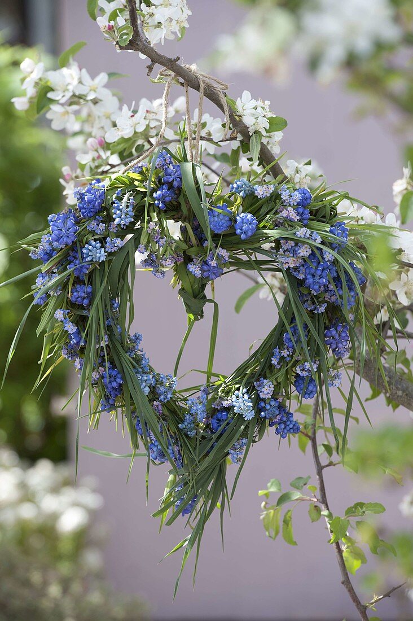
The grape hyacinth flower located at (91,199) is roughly 3 centimeters across.
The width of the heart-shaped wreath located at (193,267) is 31 centimeters.
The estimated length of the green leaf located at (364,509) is 4 centimeters.
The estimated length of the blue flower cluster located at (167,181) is 5 centimeters.
